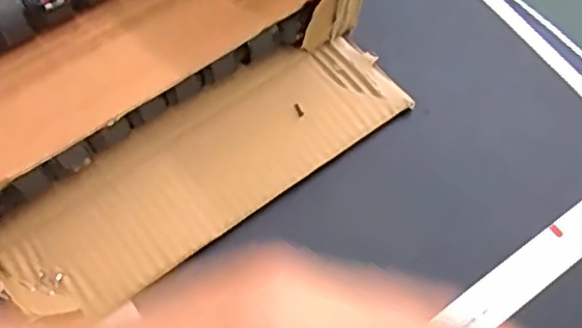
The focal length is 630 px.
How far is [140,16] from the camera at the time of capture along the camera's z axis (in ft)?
1.202

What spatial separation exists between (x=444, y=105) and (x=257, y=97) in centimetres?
11.4

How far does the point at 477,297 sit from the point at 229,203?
14.3 centimetres

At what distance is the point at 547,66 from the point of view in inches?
15.85

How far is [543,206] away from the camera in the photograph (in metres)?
0.363

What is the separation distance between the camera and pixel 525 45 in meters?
0.407

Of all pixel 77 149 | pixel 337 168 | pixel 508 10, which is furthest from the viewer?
pixel 508 10

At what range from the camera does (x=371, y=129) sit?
0.375 m

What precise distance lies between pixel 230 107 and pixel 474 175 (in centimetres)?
14.8

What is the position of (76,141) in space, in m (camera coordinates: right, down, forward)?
(-0.109, -0.011, 0.325)

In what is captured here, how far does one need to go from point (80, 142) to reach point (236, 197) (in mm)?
86

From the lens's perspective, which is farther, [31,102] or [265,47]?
[265,47]

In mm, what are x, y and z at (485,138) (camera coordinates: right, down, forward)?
(116, -15, 381)

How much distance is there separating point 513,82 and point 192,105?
7.75 inches

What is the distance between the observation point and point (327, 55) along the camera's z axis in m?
0.393

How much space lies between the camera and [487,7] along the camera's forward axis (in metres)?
0.420

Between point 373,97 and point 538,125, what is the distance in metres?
0.102

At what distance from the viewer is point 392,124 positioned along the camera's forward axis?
382 millimetres

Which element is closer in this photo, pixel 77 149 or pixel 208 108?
pixel 77 149

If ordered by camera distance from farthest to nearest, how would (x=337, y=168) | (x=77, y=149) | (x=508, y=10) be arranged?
(x=508, y=10) → (x=337, y=168) → (x=77, y=149)

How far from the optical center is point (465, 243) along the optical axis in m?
0.351

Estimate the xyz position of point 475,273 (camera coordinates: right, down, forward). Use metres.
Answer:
(0.101, 0.060, 0.342)

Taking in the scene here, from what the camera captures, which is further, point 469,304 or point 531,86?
point 531,86
